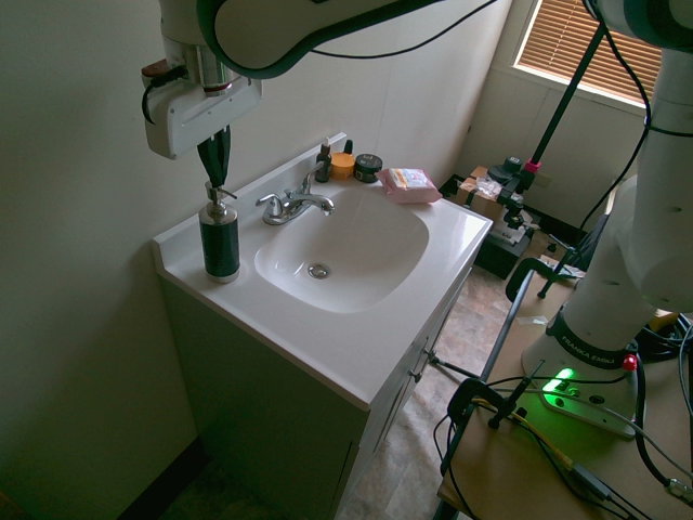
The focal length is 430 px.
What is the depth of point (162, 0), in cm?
46.2
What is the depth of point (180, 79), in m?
0.513
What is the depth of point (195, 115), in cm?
54.2
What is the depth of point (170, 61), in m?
0.511
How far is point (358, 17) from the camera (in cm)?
39.1
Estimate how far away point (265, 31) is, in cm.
38.9
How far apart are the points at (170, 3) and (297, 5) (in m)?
0.171
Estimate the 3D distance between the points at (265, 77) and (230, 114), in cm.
19.0
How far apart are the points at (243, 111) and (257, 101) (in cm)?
3.4
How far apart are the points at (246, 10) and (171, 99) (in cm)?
16.9
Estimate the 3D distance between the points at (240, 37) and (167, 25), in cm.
15.4
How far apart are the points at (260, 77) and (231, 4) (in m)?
0.069
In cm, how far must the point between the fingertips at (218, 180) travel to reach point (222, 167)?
3.1
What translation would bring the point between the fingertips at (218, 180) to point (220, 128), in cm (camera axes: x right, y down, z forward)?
2.3, -6.1, -6.7
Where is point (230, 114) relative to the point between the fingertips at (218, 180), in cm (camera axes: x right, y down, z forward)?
3.9, -7.9, -7.3
